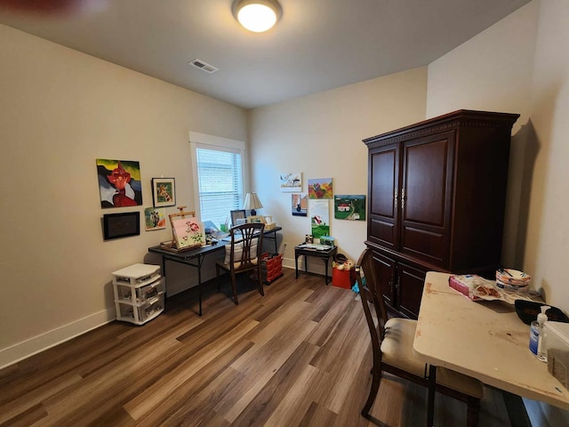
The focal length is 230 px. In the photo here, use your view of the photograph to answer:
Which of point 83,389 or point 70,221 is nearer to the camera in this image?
point 83,389

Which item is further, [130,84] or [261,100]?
[261,100]

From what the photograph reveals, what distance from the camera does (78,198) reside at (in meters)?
2.26

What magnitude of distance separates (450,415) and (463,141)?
1.81 meters

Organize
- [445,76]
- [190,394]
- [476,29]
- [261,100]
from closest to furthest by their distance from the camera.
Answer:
[190,394]
[476,29]
[445,76]
[261,100]

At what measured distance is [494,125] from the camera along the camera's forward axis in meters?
1.75

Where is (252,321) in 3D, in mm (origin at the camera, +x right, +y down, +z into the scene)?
(-334, 1144, 2475)

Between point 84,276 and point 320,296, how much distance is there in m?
2.58

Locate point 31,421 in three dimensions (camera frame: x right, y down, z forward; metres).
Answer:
(-1.59, 1.30, 1.47)

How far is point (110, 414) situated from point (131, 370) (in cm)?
36

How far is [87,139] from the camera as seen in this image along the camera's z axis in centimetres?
230

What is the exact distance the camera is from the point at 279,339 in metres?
2.18

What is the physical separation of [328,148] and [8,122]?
324 cm

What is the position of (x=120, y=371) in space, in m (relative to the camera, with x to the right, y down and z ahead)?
(-1.29, 1.24, 1.84)

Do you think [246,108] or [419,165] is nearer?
[419,165]

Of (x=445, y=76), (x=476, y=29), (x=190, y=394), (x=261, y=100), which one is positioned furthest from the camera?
(x=261, y=100)

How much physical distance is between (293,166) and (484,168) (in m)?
2.40

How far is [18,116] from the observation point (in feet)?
6.30

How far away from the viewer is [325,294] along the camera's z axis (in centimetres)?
305

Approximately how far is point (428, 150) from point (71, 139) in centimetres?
322

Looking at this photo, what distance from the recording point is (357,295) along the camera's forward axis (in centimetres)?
296

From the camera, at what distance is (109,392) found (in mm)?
1653

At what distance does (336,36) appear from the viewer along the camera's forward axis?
2.06 metres
